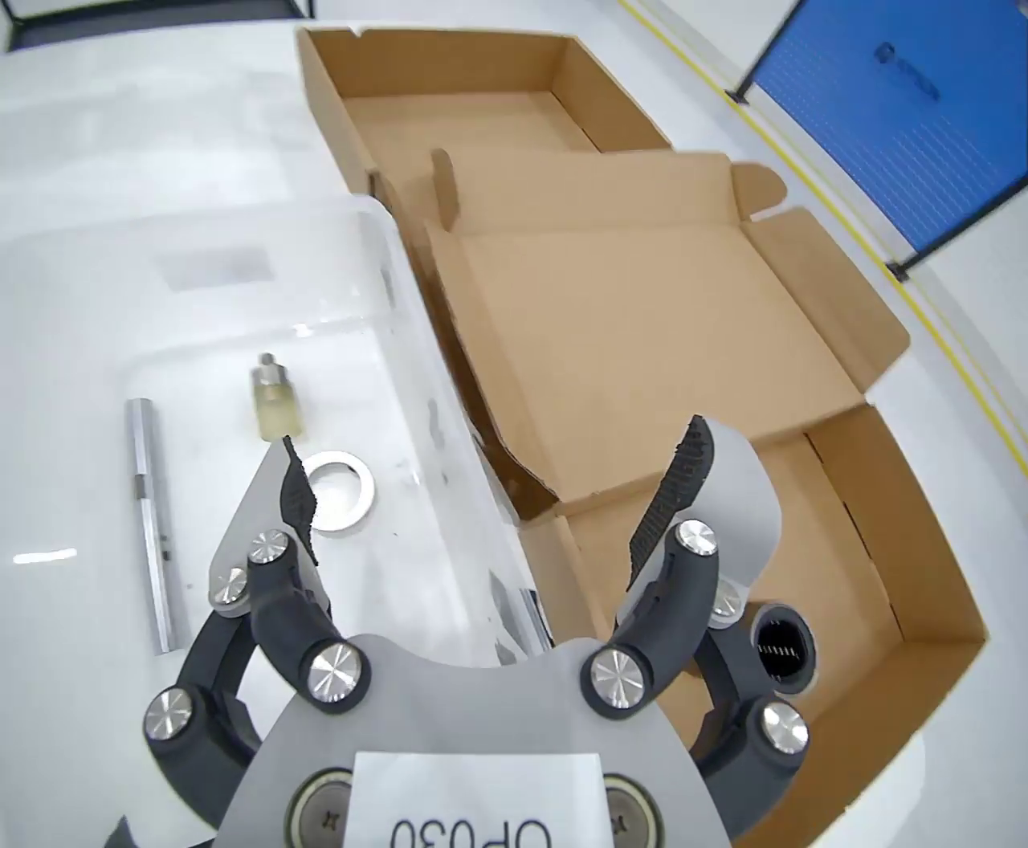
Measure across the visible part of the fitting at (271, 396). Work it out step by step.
Physical size ~ 2.6 cm
Endpoints: (253, 400), (294, 392)
Size in pixels = sqrt((294 - 253)**2 + (400 - 392)**2) = 42 px
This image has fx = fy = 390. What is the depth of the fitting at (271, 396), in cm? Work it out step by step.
Depth = focal length * physical size / size in pixels = 390 * 2.6 / 42 = 24.1 cm
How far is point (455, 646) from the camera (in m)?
0.232
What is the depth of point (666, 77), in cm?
209.5
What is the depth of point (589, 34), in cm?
208.0
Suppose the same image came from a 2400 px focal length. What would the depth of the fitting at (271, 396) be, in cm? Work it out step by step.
Depth = focal length * physical size / size in pixels = 2400 * 2.6 / 42 = 148.6 cm
